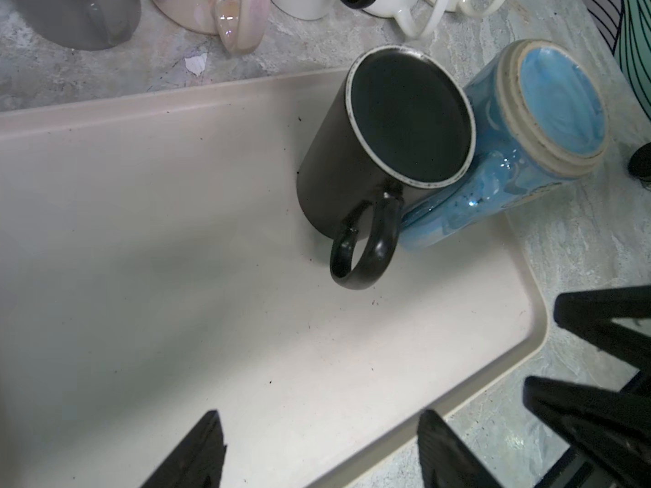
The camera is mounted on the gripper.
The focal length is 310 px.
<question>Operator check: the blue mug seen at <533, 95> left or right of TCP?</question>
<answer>right</answer>
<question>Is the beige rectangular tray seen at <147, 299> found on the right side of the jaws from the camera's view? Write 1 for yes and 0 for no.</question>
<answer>0</answer>
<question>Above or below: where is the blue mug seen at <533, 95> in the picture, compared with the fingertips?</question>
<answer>above</answer>
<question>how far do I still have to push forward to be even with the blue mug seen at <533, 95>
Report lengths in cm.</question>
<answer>~12.5 cm</answer>
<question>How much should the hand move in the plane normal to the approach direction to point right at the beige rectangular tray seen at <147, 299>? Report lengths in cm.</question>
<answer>left by 10.7 cm, then down by 2.6 cm</answer>
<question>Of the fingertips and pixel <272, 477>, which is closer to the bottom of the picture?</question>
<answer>pixel <272, 477></answer>
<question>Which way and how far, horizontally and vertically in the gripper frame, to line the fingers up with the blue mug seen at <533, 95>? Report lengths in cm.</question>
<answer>right by 11.9 cm, then up by 8.1 cm</answer>
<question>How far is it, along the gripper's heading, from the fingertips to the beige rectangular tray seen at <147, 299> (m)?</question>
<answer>~0.095 m</answer>
